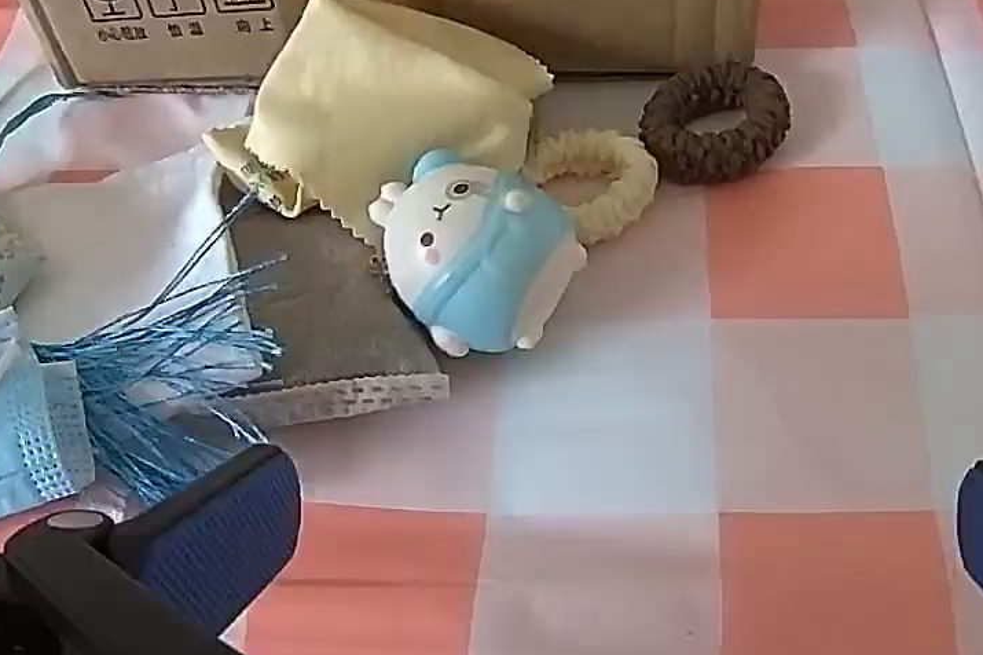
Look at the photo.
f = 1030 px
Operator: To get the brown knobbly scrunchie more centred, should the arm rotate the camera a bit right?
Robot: yes
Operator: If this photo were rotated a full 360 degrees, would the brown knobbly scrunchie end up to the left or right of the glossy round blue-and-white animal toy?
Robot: right
